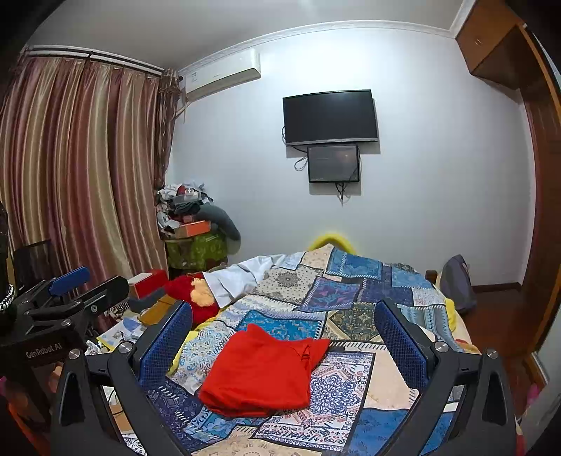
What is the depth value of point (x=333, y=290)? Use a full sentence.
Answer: Point (x=333, y=290) is at a depth of 85.6 centimetres.
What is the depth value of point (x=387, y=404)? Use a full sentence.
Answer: Point (x=387, y=404) is at a depth of 28.5 centimetres.
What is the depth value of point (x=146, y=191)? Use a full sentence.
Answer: Point (x=146, y=191) is at a depth of 169.7 centimetres.
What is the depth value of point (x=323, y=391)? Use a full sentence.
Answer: Point (x=323, y=391) is at a depth of 36.4 centimetres.
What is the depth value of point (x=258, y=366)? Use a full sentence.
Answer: Point (x=258, y=366) is at a depth of 44.1 centimetres.
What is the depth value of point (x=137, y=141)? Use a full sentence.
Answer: Point (x=137, y=141) is at a depth of 156.6 centimetres.
